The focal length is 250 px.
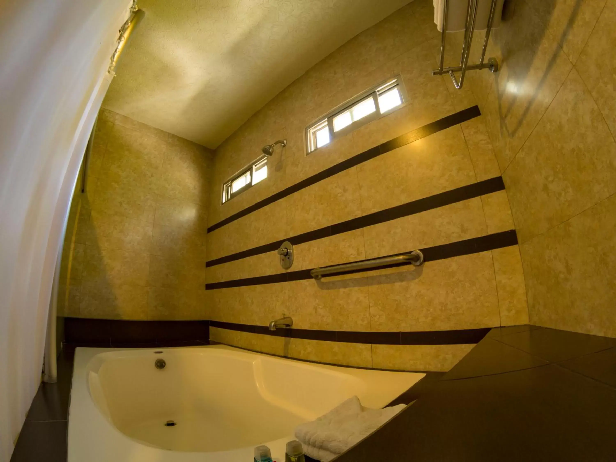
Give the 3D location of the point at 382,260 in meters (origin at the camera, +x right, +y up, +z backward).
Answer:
(0.38, -0.15, -1.27)

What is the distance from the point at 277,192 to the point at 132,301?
1.68 meters

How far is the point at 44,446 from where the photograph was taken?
50cm

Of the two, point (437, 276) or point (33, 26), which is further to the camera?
point (437, 276)

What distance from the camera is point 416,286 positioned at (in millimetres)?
1239

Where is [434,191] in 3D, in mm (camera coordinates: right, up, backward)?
(649, 203, -1270)

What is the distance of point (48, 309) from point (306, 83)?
215 cm

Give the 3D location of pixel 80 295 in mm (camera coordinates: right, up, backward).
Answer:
(-1882, -534, -2047)

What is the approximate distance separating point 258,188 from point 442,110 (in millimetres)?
1513

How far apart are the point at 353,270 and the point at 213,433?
3.99 ft

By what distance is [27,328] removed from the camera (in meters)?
0.60

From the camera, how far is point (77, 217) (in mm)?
2127

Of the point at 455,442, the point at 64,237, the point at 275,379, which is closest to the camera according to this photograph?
the point at 455,442

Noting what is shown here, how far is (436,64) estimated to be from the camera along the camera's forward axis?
4.68ft

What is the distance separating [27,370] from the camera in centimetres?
66

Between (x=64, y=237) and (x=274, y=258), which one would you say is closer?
(x=64, y=237)

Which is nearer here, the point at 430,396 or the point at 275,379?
the point at 430,396

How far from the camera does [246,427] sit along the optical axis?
140cm

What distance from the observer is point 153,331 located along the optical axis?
2.30 meters

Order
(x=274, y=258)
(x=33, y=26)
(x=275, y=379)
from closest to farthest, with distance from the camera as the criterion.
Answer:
(x=33, y=26), (x=275, y=379), (x=274, y=258)

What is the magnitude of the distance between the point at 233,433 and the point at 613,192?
1.82m

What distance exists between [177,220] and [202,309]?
39.3 inches

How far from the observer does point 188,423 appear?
5.04ft
